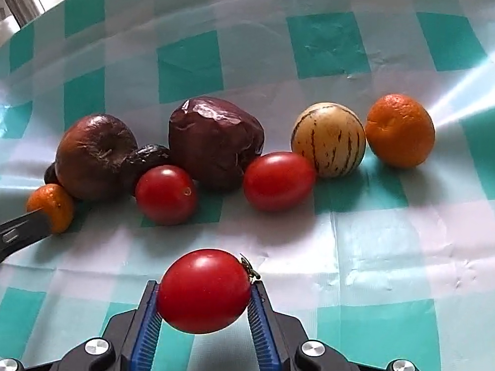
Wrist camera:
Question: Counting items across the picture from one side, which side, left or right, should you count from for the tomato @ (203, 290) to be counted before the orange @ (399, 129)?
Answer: left

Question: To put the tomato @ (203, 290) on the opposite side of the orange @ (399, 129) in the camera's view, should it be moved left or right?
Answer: right

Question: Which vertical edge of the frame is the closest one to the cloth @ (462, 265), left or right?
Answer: right

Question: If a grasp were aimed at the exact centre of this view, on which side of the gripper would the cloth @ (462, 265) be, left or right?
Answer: right

